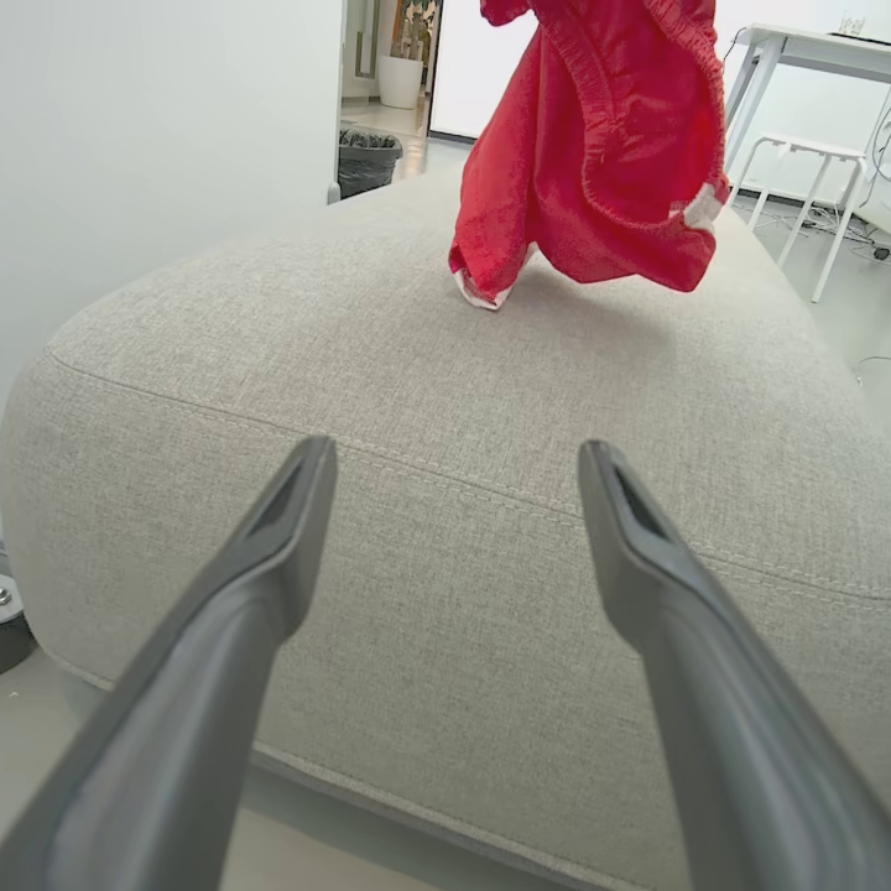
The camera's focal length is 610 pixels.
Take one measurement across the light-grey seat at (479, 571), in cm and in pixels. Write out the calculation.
True size ~ 37.5 cm
Edges: (435, 835), (532, 261)
Size in pixels = sqrt((532 - 435)**2 + (835 - 261)**2) = 582 px
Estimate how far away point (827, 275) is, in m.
2.443
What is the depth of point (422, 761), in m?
0.322
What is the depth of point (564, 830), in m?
0.315
